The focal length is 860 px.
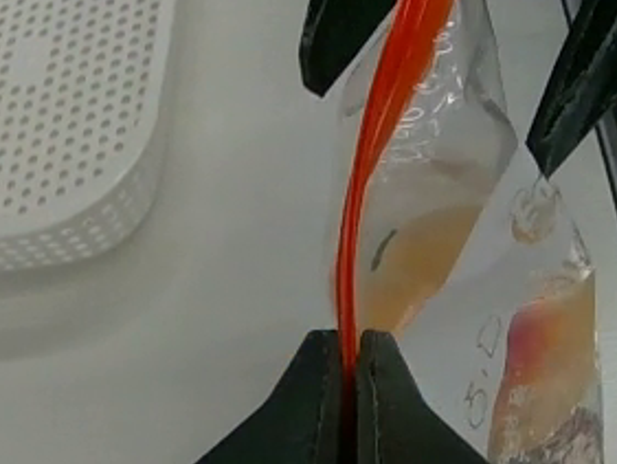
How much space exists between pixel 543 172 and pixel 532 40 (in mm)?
399

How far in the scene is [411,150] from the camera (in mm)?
149

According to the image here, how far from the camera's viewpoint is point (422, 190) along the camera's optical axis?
0.15 meters

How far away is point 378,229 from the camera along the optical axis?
0.15 metres

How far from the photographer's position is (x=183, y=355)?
1.515 feet

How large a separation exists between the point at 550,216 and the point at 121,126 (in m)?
0.40

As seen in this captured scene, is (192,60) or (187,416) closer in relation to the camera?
(187,416)

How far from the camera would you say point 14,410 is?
0.46 metres

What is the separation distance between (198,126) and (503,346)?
378 millimetres

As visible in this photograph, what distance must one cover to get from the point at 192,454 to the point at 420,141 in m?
0.32

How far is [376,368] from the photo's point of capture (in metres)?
0.12

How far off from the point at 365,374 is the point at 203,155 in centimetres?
41.4

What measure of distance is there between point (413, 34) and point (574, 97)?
0.04 metres

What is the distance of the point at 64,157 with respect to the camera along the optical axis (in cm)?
53.0

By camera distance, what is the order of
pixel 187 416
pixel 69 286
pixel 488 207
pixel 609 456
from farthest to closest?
pixel 69 286 > pixel 187 416 > pixel 609 456 > pixel 488 207

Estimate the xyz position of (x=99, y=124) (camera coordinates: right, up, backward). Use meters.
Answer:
(-0.129, 0.067, -0.539)

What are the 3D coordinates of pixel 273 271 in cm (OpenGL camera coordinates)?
(-1.9, -2.2, -47.9)

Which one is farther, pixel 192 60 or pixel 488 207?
pixel 192 60

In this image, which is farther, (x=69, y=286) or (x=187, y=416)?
(x=69, y=286)

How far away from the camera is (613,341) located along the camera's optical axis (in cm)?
43.8

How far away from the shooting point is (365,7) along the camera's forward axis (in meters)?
0.18

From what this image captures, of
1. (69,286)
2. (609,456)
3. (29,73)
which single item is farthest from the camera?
(29,73)

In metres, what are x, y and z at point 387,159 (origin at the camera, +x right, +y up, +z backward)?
(0.014, 0.012, -0.146)
